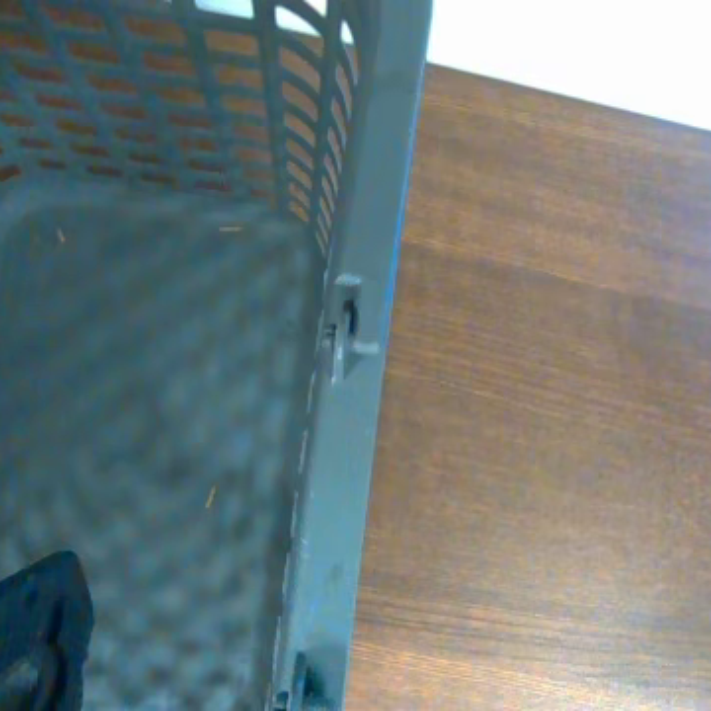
1. distance left right from fingers to the basket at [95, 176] (m)? Answer in a sentence.
With respect to the gripper tips, the lateral displacement of the basket is 0.22 meters left.
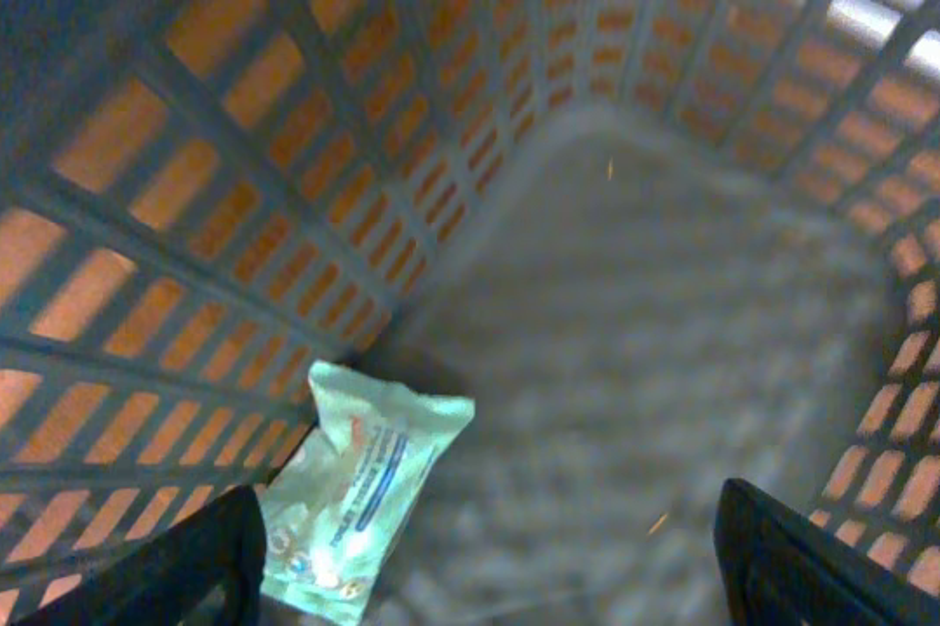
2. distance left right from fingers to the teal packet (m)? Answer in a sentence.
With respect to the gripper tips, the lateral displacement of the teal packet is 0.07 meters left.
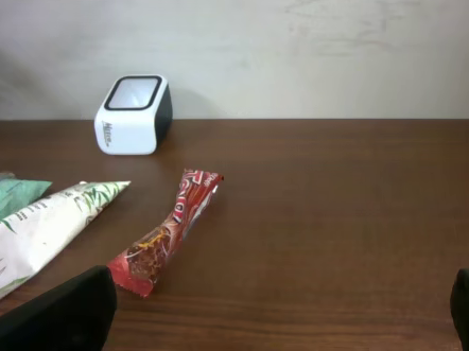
3. distance left right from fingers to the teal packet (m)? Answer in a sentence.
With respect to the gripper tips, the lateral displacement of the teal packet is 0.31 meters left.
